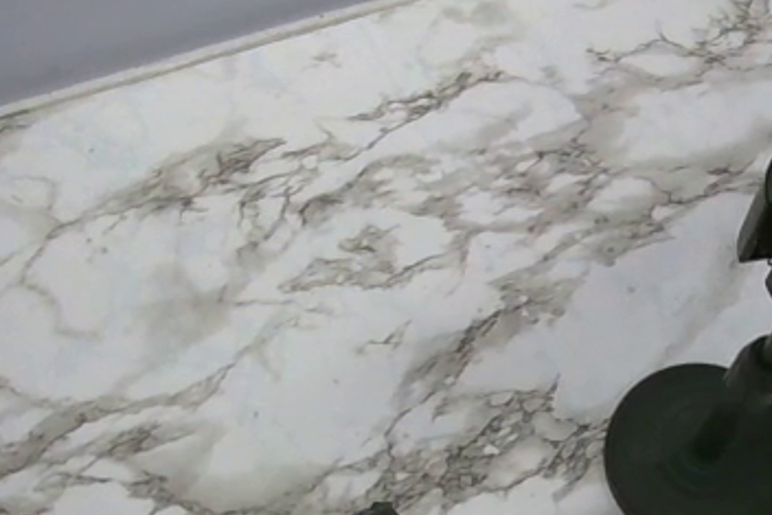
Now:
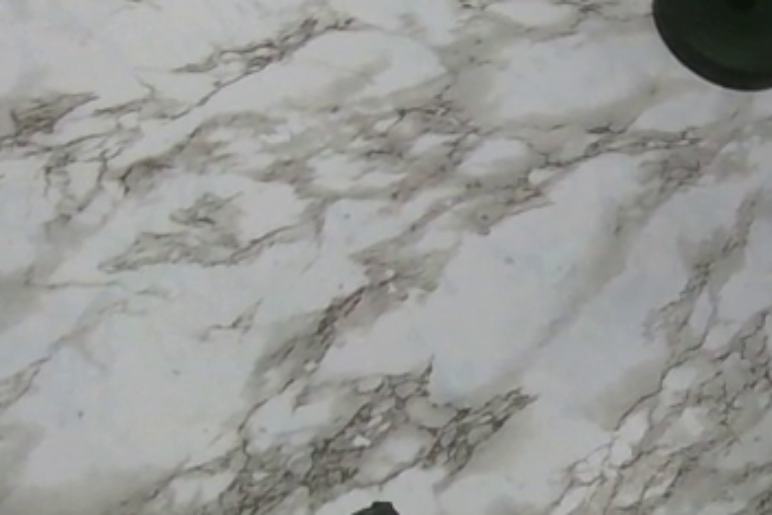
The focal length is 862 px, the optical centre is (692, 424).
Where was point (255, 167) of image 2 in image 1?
[411, 203]
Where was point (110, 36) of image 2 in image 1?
[299, 90]
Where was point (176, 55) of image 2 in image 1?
[351, 106]
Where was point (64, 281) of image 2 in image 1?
[249, 299]
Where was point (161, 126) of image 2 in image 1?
[335, 166]
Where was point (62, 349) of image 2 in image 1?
[244, 357]
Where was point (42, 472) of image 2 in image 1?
[223, 463]
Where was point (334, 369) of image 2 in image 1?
[470, 383]
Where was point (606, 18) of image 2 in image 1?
[729, 68]
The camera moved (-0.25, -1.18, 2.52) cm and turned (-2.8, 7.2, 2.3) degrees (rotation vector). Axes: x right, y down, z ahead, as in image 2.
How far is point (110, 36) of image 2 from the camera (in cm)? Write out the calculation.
Same point in image 1: (299, 90)
Lens distortion: too large to triangulate
Depth: about 45.8 cm
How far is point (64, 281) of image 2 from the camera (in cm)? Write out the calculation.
Same point in image 1: (249, 299)
Lens distortion: too large to triangulate
Depth: about 41.5 cm
